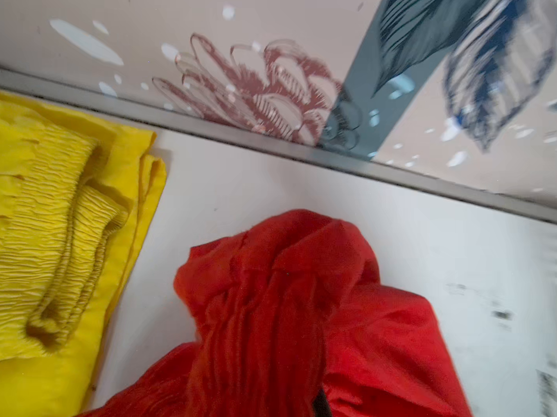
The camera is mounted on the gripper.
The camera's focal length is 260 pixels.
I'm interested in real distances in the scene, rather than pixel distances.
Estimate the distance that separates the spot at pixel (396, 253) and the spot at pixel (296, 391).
About 297 millimeters.

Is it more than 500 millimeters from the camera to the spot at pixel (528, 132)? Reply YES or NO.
NO.

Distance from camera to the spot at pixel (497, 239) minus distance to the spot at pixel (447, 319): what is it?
About 50 millimeters.

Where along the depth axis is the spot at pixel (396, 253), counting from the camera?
About 329 millimeters.

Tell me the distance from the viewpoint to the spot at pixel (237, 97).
About 332 millimeters.

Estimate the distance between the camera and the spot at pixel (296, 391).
About 70 millimeters.

